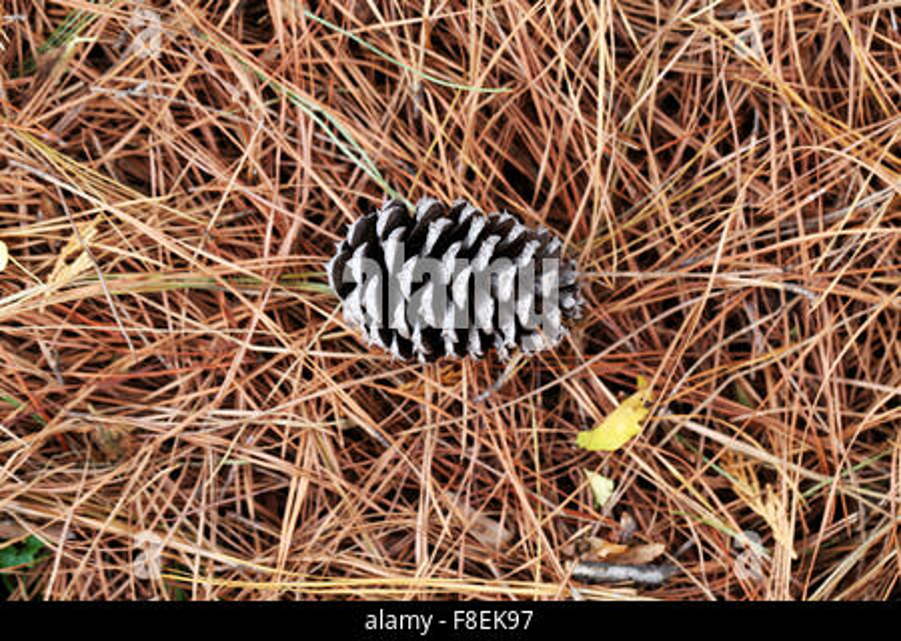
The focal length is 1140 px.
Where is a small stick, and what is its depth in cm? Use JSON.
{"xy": [621, 571], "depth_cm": 45.2}
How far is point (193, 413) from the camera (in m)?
0.453
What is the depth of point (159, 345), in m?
0.452
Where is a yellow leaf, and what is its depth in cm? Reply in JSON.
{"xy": [619, 423], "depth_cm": 44.9}
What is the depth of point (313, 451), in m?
0.453
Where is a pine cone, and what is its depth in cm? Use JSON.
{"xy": [453, 281], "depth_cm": 40.3}
